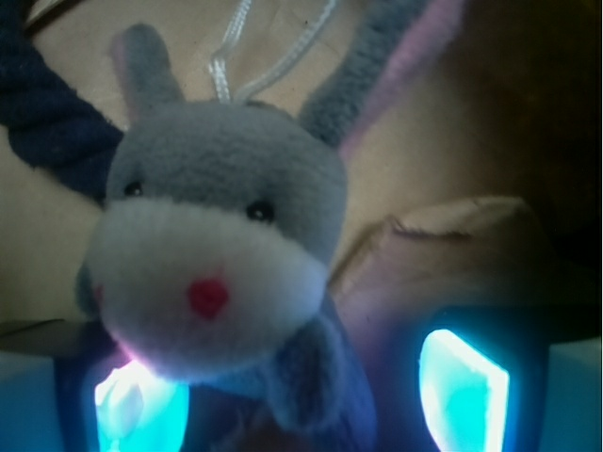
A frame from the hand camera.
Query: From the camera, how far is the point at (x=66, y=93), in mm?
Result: about 63 millimetres
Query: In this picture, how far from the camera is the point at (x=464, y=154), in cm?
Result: about 8.3 centimetres
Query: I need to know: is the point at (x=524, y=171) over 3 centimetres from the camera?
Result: yes
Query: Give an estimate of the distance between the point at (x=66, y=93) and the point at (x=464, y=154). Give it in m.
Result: about 0.098 metres
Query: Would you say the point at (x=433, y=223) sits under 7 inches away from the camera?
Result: yes
